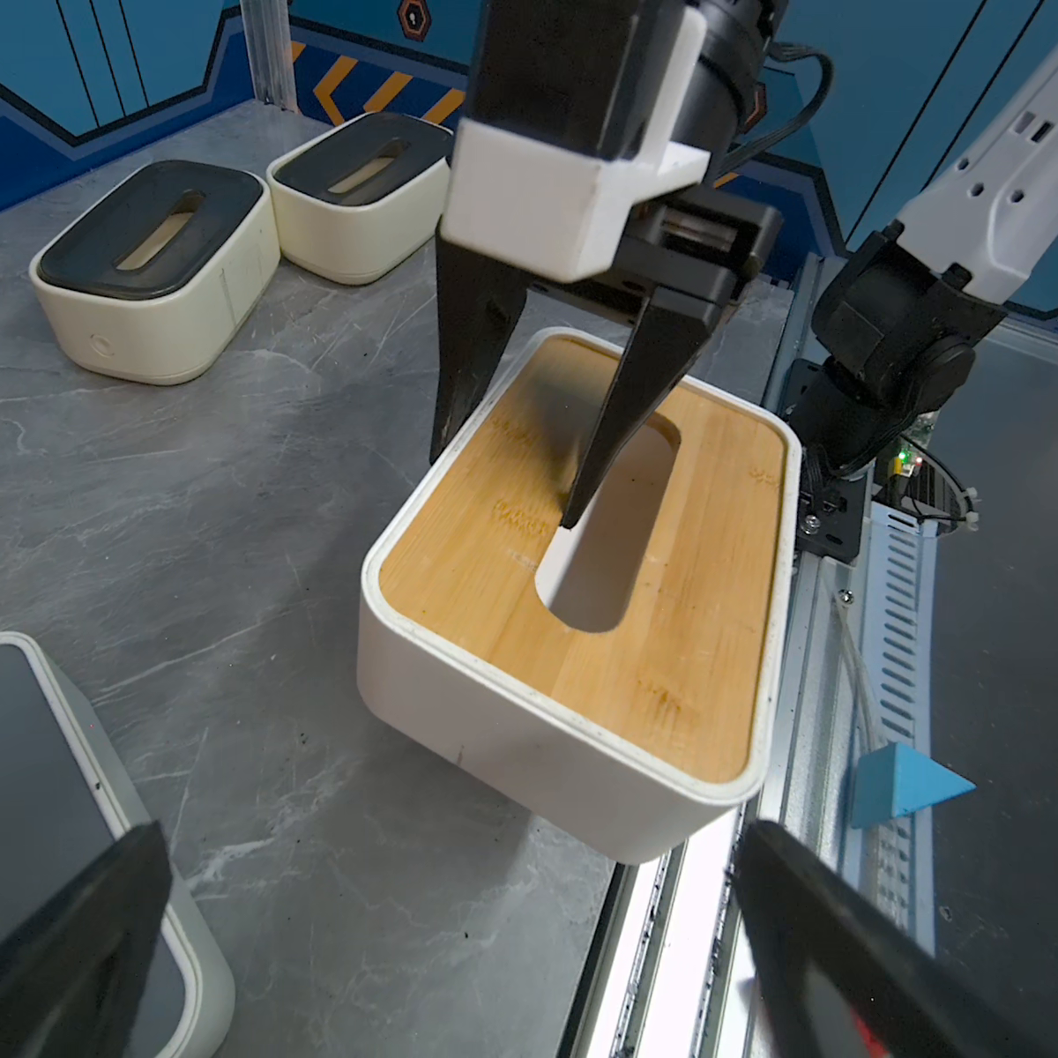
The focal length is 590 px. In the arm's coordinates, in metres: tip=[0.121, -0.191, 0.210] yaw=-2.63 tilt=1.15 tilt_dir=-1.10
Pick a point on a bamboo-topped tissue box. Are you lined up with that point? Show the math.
Bamboo-topped tissue box: at (573, 659)
Going straight down, the gripper lands at: (414, 967)
Gap right in the picture ~ 0.037 m
Gap up in the picture ~ 0.057 m
Picture right, in the arm's axes = (cos(yaw), sin(yaw)) = (cos(-2.63), sin(-2.63)) = (-0.872, -0.490)
Picture up, in the arm's axes = (-sin(yaw), cos(yaw)) = (0.490, -0.872)
Move = gap right * picture right + gap up * picture up = 0.037 * (-0.872, -0.490) + 0.057 * (0.490, -0.872) = (-0.004, -0.068) m
Goal = tip + move = (0.121, -0.191) + (-0.004, -0.068) = (0.117, -0.259) m
Distance to move = sqrt((-0.004)**2 + (-0.068)**2) = 0.068 m
Lined up (within 0.02 m)? 0.068 >= 0.02, so no
